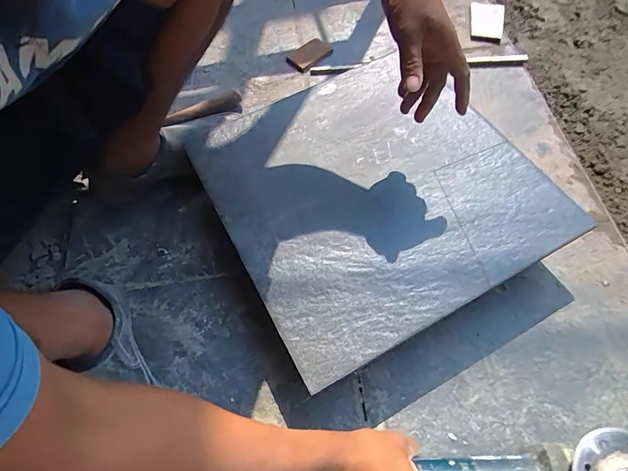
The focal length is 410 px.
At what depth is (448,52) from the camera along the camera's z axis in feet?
1.47

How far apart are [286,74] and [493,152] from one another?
422 mm

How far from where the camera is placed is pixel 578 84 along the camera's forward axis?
0.83 m

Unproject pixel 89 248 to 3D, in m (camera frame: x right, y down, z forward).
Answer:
(-0.340, 0.020, 0.619)

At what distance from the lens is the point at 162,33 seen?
0.41 metres

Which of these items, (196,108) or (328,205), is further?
(196,108)

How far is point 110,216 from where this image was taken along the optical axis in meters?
0.64

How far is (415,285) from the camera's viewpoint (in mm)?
470

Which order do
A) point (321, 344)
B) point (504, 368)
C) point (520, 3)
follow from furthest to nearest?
1. point (520, 3)
2. point (504, 368)
3. point (321, 344)

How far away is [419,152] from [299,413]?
376 millimetres

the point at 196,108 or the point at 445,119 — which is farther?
the point at 196,108

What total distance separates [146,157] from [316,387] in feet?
1.30

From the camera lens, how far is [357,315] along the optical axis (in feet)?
1.50

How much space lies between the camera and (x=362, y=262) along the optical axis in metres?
0.49

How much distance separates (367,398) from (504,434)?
159mm

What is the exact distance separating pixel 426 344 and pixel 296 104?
0.39m

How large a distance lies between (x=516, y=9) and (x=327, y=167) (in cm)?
75.8

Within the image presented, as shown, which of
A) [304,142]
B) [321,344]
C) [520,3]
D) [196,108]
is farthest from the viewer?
[520,3]

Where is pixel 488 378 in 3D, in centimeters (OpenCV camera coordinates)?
(21.2, 17.3, 49.7)

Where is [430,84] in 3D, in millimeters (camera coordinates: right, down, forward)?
(136, -177, 479)

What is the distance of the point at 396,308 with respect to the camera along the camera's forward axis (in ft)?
1.51

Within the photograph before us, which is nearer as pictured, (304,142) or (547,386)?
(547,386)

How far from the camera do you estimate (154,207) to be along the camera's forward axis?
647 mm
